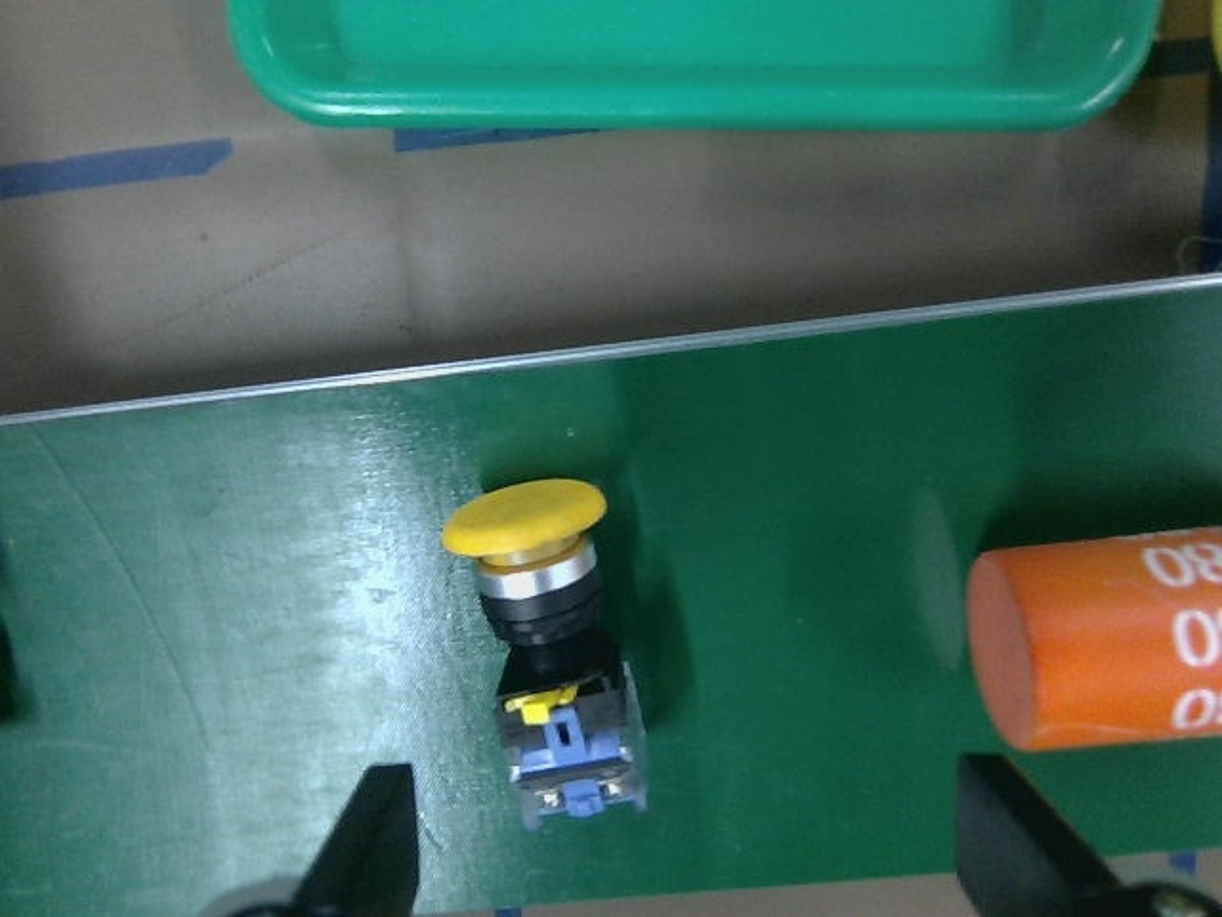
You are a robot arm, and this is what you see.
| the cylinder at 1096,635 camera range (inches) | 7.6 |
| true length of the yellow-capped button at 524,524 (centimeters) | 3.9 |
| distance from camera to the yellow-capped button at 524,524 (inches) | 7.9 |
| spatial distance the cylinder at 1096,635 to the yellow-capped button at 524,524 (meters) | 0.129 |
